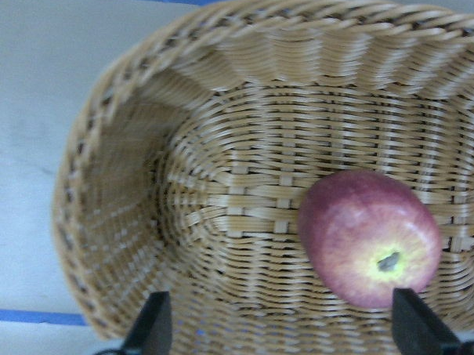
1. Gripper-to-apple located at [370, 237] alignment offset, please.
right by 0.047 meters; up by 0.021 meters
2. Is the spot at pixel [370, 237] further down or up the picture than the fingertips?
up
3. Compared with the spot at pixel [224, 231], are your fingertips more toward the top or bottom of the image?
bottom
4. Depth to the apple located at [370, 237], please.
0.183 meters
